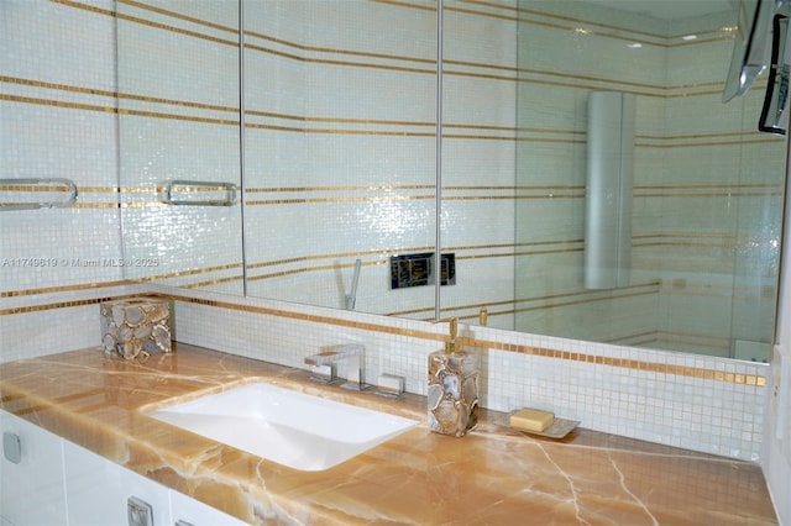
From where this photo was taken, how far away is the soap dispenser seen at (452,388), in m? 1.639 m
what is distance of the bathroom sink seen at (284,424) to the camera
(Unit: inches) 75.1 in
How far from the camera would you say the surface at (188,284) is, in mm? 2219 mm
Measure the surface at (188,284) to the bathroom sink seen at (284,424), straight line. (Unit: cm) 46.4 cm
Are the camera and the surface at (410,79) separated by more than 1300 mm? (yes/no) yes
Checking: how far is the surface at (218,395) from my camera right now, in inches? 75.6 in
